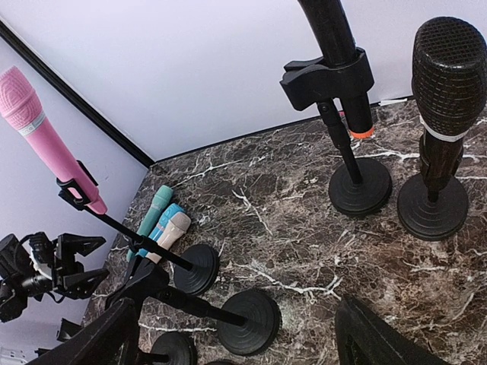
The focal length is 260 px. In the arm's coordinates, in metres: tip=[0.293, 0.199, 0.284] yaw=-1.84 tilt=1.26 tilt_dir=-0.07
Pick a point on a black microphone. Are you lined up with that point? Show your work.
Black microphone: pixel (428, 197)
Where the gripper would land if lowered straight down: (355, 349)
Error right in the picture: about 0.155 m
Error up in the picture: about 0.159 m
Picture right, in the arm's axes = (cos(yaw), sin(yaw)) = (cos(-1.84), sin(-1.84)) = (-0.266, -0.964)
Picture up, in the arm's axes = (-sin(yaw), cos(yaw)) = (0.964, -0.266)
Move = error right * picture right + error up * picture up = 0.155 * (-0.266, -0.964) + 0.159 * (0.964, -0.266) = (0.112, -0.192) m
Target = tip + move = (0.293, 0.199) + (0.112, -0.192) = (0.405, 0.007) m
Distance to move = sqrt(0.112^2 + (-0.192)^2) = 0.222 m
Lined up (within 0.02 m)? 0.222 >= 0.02, so no
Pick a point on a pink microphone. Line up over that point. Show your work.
Pink microphone: pixel (20, 108)
Where the gripper would land if lowered straight down: (355, 349)
Error right in the picture: about -0.167 m
Error up in the picture: about 0.155 m
Picture right, in the arm's axes = (cos(yaw), sin(yaw)) = (cos(-1.84), sin(-1.84)) = (-0.266, -0.964)
Picture up, in the arm's axes = (-sin(yaw), cos(yaw)) = (0.964, -0.266)
Move = error right * picture right + error up * picture up = -0.167 * (-0.266, -0.964) + 0.155 * (0.964, -0.266) = (0.194, 0.120) m
Target = tip + move = (0.293, 0.199) + (0.194, 0.120) = (0.487, 0.319) m
Distance to move = sqrt(0.194^2 + 0.120^2) = 0.228 m
Lined up before moving (within 0.02 m)? 0.228 >= 0.02, so no
